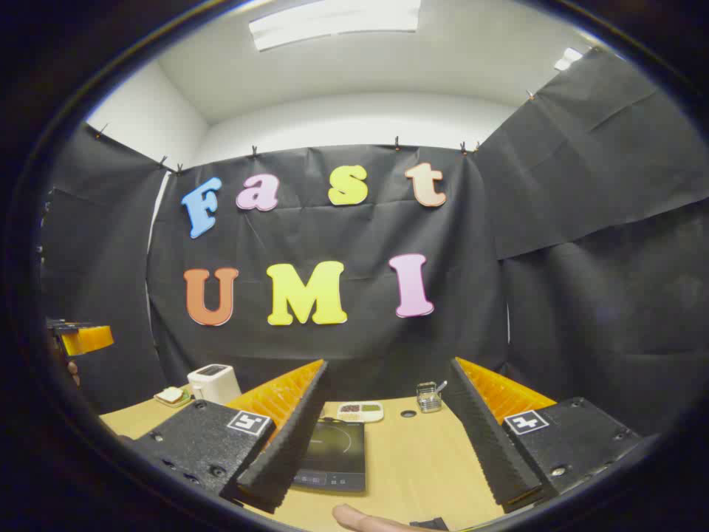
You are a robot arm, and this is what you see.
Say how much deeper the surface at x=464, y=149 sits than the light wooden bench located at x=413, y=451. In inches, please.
Around 31.7 inches.
